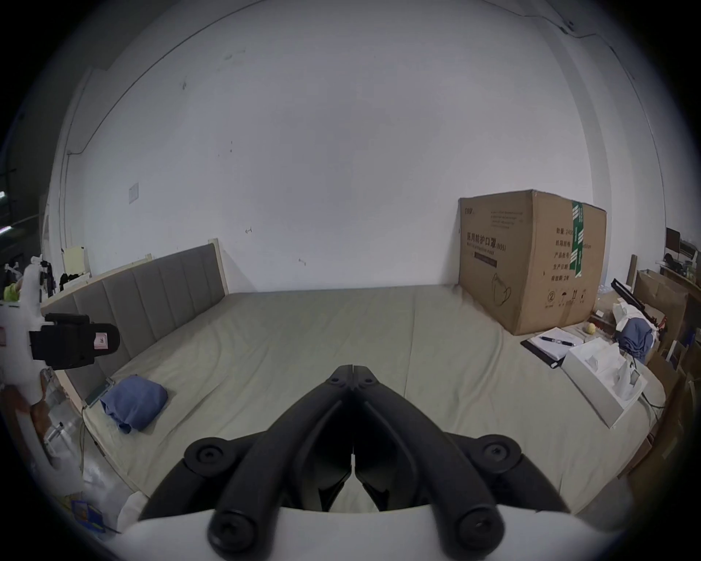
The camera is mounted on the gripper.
In this image, which is closer: the spot at (450,266) or the spot at (506,250)? Answer: Closer: the spot at (506,250)
Would you say the spot at (261,270) lies more than 57 centimeters from where the camera is? True or false? Answer: true
Say the depth of the spot at (400,367). Report lengths in cm. Answer: Looks like 51.9 centimeters.
Which is nearest the camera out of the spot at (463,133) and the spot at (179,348)? Answer: The spot at (179,348) is the nearer one.
Distance, the spot at (236,393) to the spot at (506,250), in cm? Answer: Just about 98.2 centimeters.
Estimate the distance between the camera and the spot at (236,393). Report lengths in cm. Answer: Approximately 43.8 centimeters.
What's the spatial distance between the spot at (450,266) and the spot at (261,270), in cm? Answer: About 114.3 centimeters, straight-line.
